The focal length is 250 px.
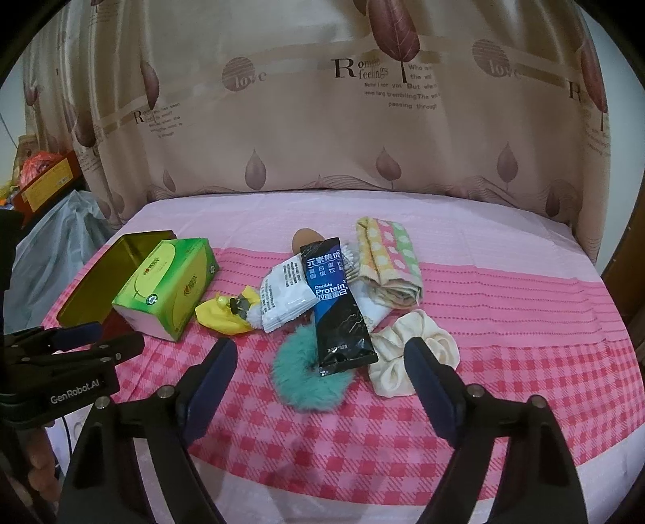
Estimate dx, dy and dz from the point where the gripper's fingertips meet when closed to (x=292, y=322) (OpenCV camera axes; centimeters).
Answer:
(-3.2, 1.8, 13.4)

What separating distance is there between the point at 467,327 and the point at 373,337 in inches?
4.71

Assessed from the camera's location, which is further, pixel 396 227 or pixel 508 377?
pixel 396 227

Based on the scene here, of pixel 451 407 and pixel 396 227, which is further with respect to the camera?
pixel 396 227

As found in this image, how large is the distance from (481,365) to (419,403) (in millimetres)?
82

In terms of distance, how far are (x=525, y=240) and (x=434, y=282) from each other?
247mm

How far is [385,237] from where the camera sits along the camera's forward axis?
11.17 inches

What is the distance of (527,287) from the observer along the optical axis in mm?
269

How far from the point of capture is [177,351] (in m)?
0.248

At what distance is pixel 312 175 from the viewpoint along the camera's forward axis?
487 millimetres

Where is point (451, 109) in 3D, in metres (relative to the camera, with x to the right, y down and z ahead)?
(0.234, -0.293, 0.331)

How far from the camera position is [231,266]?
35.2cm

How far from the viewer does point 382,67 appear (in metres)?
0.280

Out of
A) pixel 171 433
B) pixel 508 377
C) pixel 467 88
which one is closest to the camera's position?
pixel 171 433

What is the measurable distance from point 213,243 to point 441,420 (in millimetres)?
424

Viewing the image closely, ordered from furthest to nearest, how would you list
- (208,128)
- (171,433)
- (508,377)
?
1. (208,128)
2. (508,377)
3. (171,433)

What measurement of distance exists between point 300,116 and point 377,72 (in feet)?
0.573

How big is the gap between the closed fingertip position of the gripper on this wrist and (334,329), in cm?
9.0

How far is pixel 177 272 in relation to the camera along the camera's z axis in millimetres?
260

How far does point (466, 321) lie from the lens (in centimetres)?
24.9

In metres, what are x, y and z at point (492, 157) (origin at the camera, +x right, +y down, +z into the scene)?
(0.346, -0.231, 0.375)

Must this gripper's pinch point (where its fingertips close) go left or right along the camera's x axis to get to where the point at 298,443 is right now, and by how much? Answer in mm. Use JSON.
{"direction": "left", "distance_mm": 21}

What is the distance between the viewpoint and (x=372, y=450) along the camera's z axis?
0.537 feet

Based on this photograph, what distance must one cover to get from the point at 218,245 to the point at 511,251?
502mm

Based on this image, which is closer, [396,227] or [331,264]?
[331,264]

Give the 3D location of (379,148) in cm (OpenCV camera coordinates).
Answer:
(10.9, -23.1, 41.5)

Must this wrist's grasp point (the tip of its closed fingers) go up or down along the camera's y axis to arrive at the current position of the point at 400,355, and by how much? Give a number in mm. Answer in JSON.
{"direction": "down", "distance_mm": 39}
